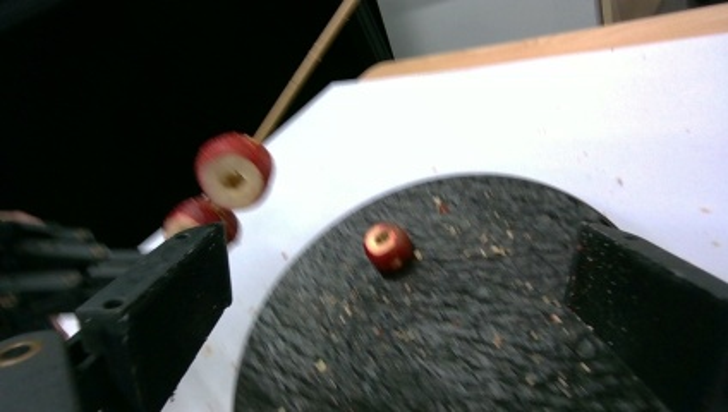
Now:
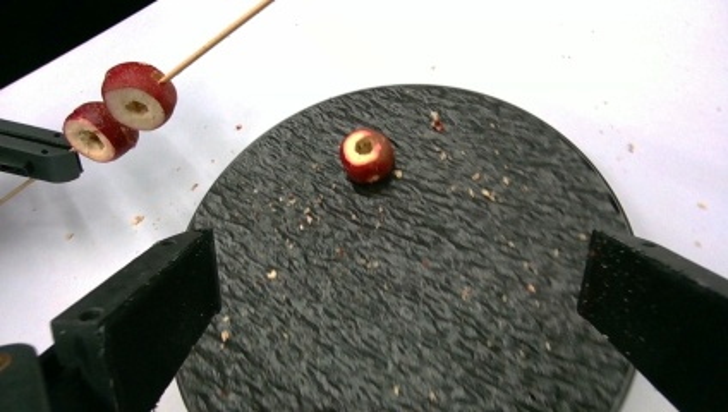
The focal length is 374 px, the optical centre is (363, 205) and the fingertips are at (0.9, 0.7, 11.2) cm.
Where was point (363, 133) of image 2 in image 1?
[379, 228]
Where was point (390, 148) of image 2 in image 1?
[406, 235]
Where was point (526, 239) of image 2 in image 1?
[541, 278]
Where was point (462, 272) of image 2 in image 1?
[490, 321]
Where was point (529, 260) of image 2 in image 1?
[548, 294]
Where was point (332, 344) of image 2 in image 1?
out of view
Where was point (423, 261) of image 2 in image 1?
[452, 321]
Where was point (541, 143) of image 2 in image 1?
[531, 196]
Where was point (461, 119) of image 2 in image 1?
[460, 197]
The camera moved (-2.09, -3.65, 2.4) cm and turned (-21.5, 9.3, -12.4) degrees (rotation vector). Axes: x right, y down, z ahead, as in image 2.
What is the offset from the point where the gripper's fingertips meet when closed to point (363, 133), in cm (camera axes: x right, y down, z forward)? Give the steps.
Match in image 1: (379, 228)
Lens distortion: small
With the camera's turn undone = (379, 228) rotated by (21.5, -9.3, 12.4) degrees = (327, 80)
Disparity in y = 80 - 133 = -53 px
Pixels from centre = 80 - 205 = -125 px
Depth = (focal length × move down - pixels from centre × move ahead) / disparity = (374 × (-3.65) - (-125) × 2.4) / (-53) = (-1365.1 - (-300)) / (-53) = -1065.1 / (-53) = 20.1 cm
Right of the camera = (x - centre x) × depth / focal length = (363 - 363) × 20.1 / 374 = 0.0 cm
Down from the camera = (y - centre y) × depth / focal length = (133 - 205) × 20.1 / 374 = -3.9 cm
From the fingertips = (right, down, depth) - fingertips = (0.0, -3.9, 20.1) - (0.9, 0.7, 11.2) = (-0.9, -4.6, 8.9) cm
Is that point where the fingertips would close? no
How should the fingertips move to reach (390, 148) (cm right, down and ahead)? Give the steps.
Match in image 1: (406, 235)
Lens distortion: small
With the camera's turn undone = (406, 235) rotated by (21.5, -9.3, 12.4) degrees = (353, 95)
Disparity in y = 95 - 148 = -53 px
Pixels from centre = 95 - 205 = -110 px
Depth = (focal length × move down - pixels from centre × move ahead) / disparity = (374 × (-3.65) - (-110) × 2.4) / (-53) = (-1365.1 - (-264)) / (-53) = -1101.1 / (-53) = 20.8 cm
Right of the camera = (x - centre x) × depth / focal length = (390 - 363) × 20.8 / 374 = 1.5 cm
Down from the camera = (y - centre y) × depth / focal length = (148 - 205) × 20.8 / 374 = -3.2 cm
From the fingertips = (right, down, depth) - fingertips = (1.5, -3.2, 20.8) - (0.9, 0.7, 11.2) = (0.6, -3.9, 9.6) cm
Is that point where the fingertips would close? no
